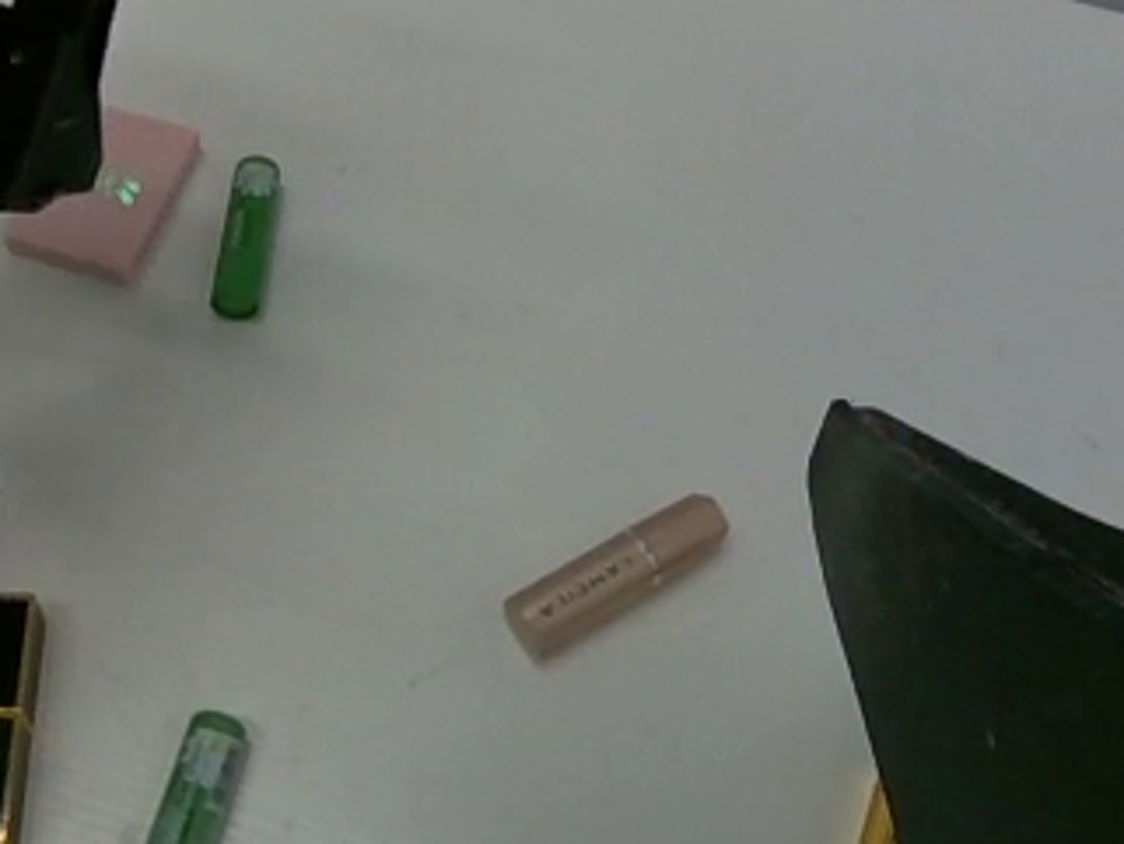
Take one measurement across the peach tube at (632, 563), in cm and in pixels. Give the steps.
Actual span: about 8.2 cm
Edge pixels: (515, 637), (720, 509)
Span in the image = sqrt((720 - 515)^2 + (637 - 509)^2) = 242 px
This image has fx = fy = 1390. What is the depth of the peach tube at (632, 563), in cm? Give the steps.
Depth = focal length * actual span / span in the image = 1390 * 8.2 / 242 = 47.1 cm
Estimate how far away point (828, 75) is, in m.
0.604
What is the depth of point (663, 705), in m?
0.437
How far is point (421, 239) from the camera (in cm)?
54.2
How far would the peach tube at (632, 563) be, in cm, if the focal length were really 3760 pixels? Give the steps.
Depth = focal length * actual span / span in the image = 3760 * 8.2 / 242 = 127.4 cm
